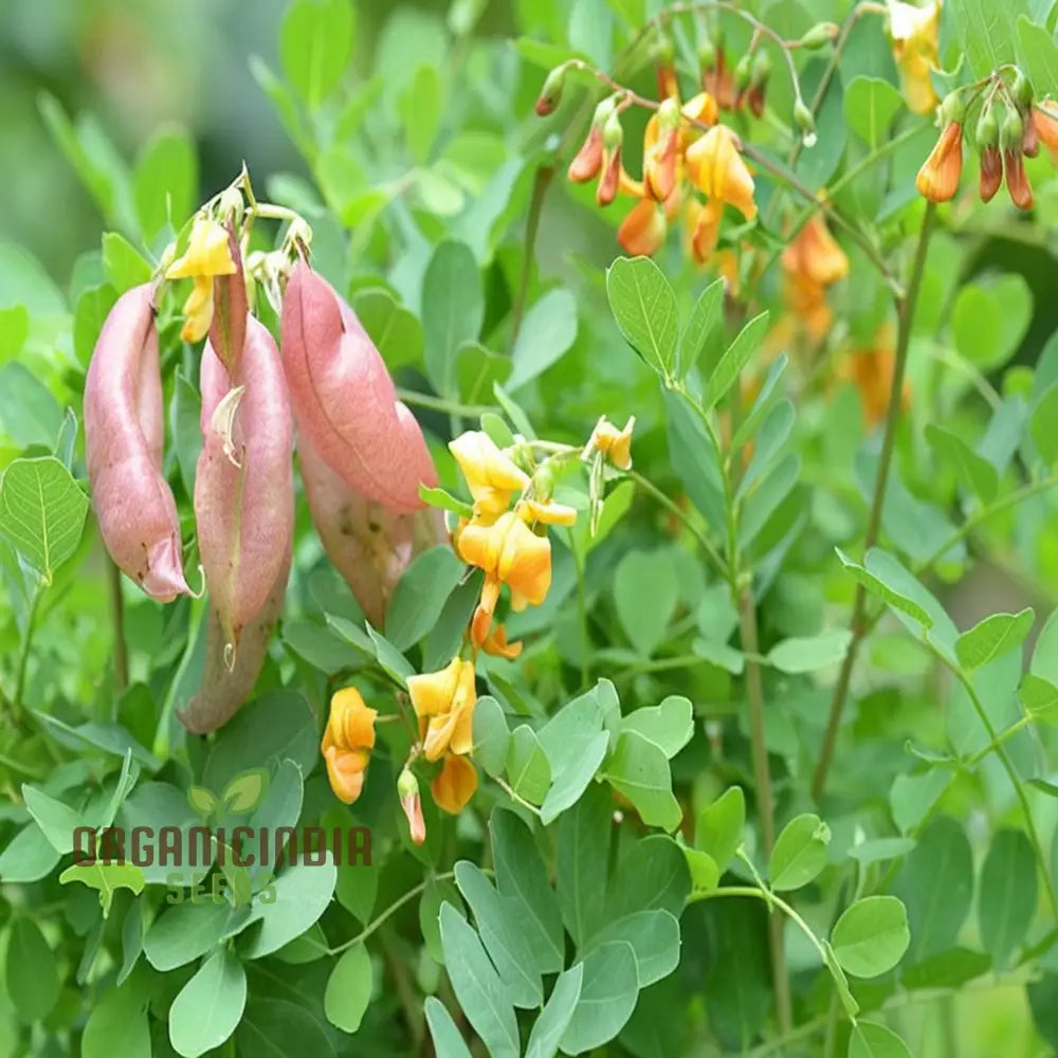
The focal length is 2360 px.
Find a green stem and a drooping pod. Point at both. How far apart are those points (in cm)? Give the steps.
Green stem: pixel (875, 503), depth ~ 47.3 cm
Drooping pod: pixel (242, 481), depth ~ 40.4 cm
Difference in the image plane ~ 11.8 cm
Depth difference = 47.3 - 40.4 = 6.9 cm
Distance = sqrt(difference in the image plane**2 + depth difference**2) = sqrt(11.8**2 + 6.9**2) = 13.7 cm
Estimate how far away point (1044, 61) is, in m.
0.407
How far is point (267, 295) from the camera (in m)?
0.420
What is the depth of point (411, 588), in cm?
43.1
